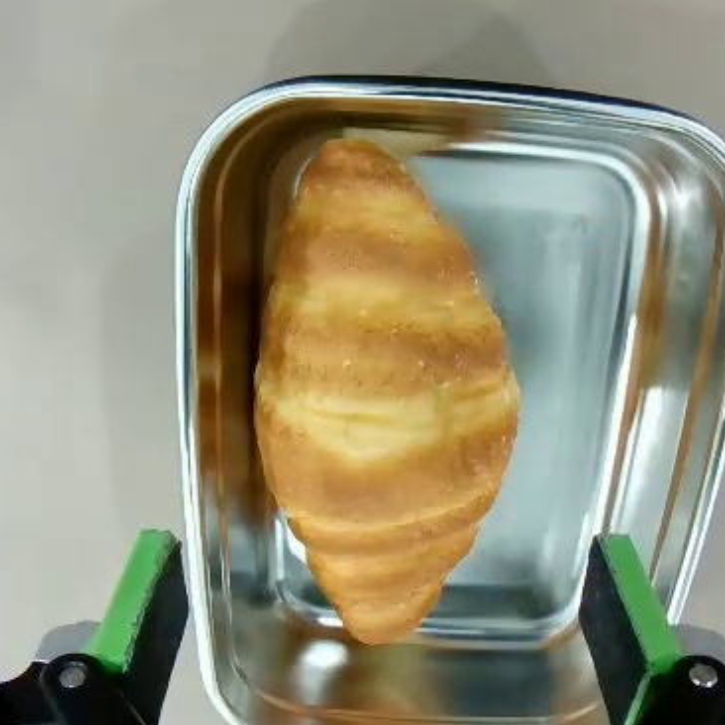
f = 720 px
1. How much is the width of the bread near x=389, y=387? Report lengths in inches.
I'd put it at 2.6 in.
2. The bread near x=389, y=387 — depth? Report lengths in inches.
Around 6.4 in.
